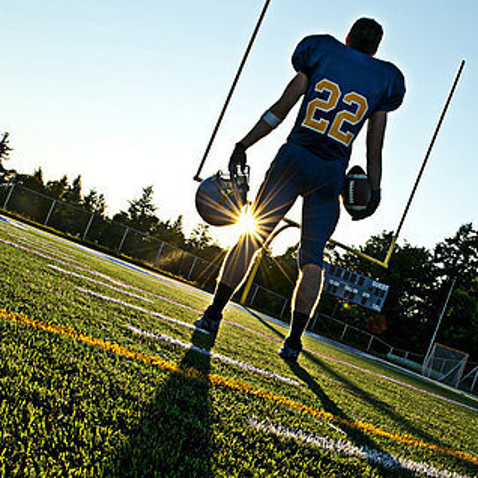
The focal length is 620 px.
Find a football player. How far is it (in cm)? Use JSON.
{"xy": [314, 160], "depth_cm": 285.2}
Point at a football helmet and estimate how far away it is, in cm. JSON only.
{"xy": [223, 196], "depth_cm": 292.5}
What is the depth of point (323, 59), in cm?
292.6
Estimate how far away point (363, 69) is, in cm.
291.1
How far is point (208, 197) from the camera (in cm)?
295.0
